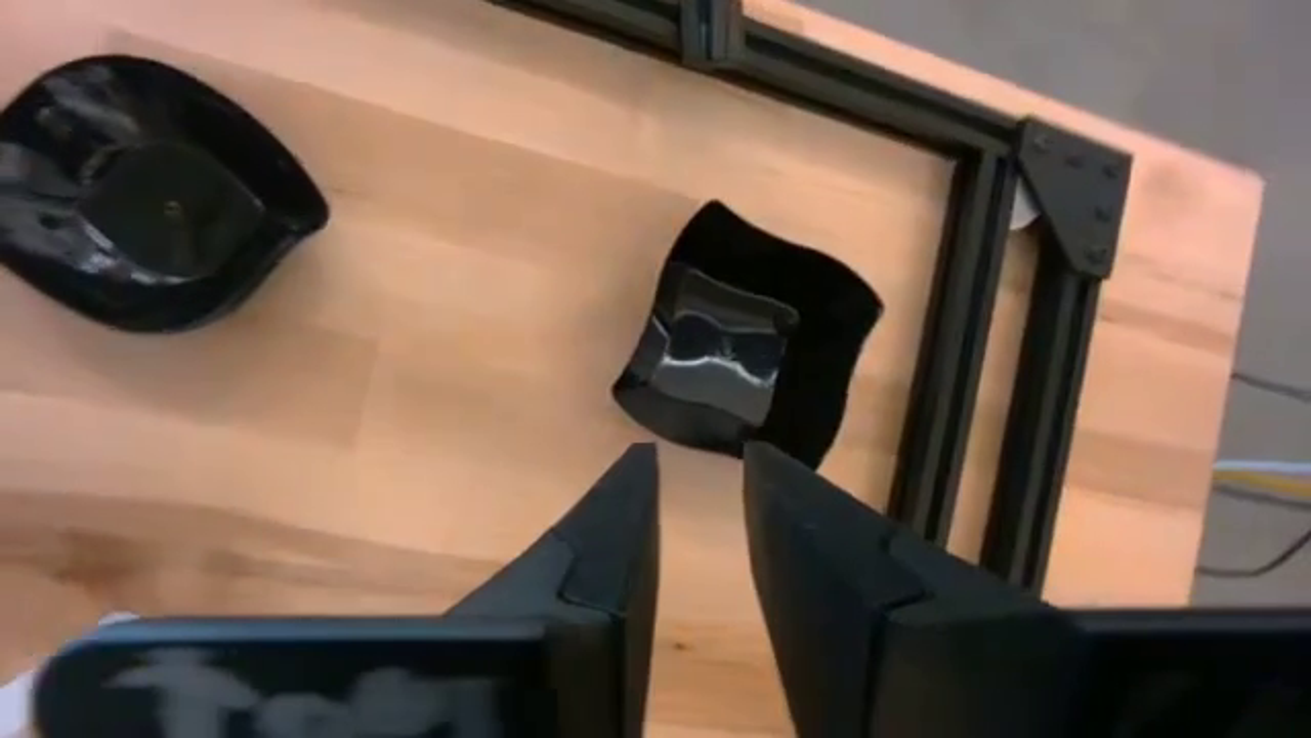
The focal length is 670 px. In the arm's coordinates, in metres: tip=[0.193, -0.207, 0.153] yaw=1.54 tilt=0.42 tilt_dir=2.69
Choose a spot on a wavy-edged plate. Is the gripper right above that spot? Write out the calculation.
Wavy-edged plate: pixel (748, 359)
Spot straight below the gripper: (605, 417)
Gap right in the picture ~ 0.062 m
Gap up in the picture ~ 0.024 m
Picture right, in the arm's axes = (cos(yaw), sin(yaw)) = (cos(1.54), sin(1.54)) = (0.031, 1.000)
Picture up, in the arm's axes = (-sin(yaw), cos(yaw)) = (-1.000, 0.031)
Move = gap right * picture right + gap up * picture up = 0.062 * (0.031, 1.000) + 0.024 * (-1.000, 0.031) = (-0.022, 0.063) m
Target = tip + move = (0.193, -0.207) + (-0.022, 0.063) = (0.171, -0.144) m
Distance to move = sqrt((-0.022)**2 + 0.063**2) = 0.067 m
Lined up (within 0.02 m)? 0.067 >= 0.02, so no
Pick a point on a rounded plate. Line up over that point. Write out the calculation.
Rounded plate: pixel (154, 216)
Spot straight below the gripper: (605, 417)
Gap right in the picture ~ -0.154 m
Gap up in the picture ~ 0.069 m
Picture right, in the arm's axes = (cos(yaw), sin(yaw)) = (cos(1.54), sin(1.54)) = (0.031, 1.000)
Picture up, in the arm's axes = (-sin(yaw), cos(yaw)) = (-1.000, 0.031)
Move = gap right * picture right + gap up * picture up = -0.154 * (0.031, 1.000) + 0.069 * (-1.000, 0.031) = (-0.074, -0.152) m
Target = tip + move = (0.193, -0.207) + (-0.074, -0.152) = (0.119, -0.359) m
Distance to move = sqrt((-0.074)**2 + (-0.152)**2) = 0.169 m
Lined up to begin with (within 0.02 m)? 0.169 >= 0.02, so no
